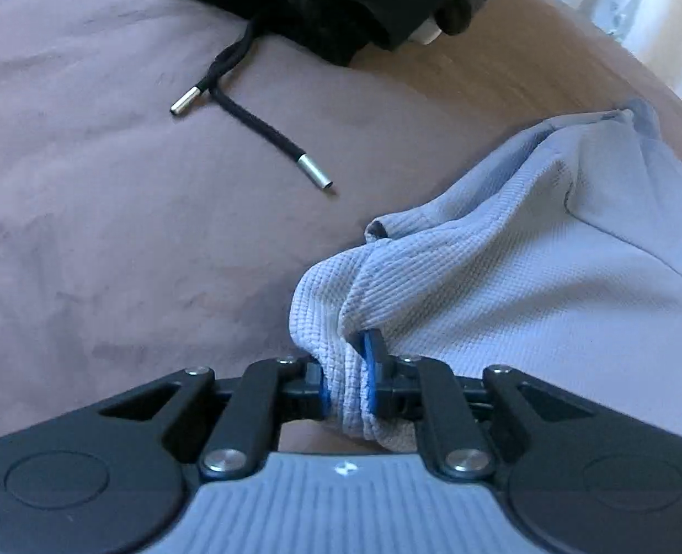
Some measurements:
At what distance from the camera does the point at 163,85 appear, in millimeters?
About 195mm from the camera.
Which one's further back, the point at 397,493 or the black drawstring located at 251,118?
It's the black drawstring located at 251,118.
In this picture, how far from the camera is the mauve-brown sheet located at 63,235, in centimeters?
14.3cm from the camera.
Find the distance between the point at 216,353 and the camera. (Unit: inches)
5.6in from the camera.
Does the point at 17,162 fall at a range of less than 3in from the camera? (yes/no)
No
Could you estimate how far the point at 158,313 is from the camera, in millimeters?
Maybe 143mm.
